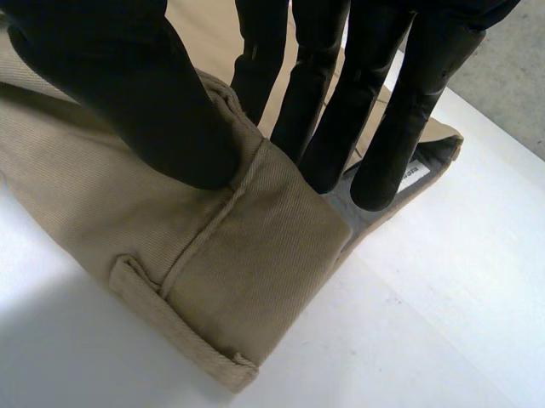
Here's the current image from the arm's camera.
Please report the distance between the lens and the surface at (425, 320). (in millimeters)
192

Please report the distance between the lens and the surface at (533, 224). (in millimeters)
353

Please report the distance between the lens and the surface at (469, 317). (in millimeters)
211

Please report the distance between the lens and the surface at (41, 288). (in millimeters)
122

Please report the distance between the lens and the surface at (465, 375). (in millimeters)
180

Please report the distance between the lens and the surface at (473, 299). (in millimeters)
223

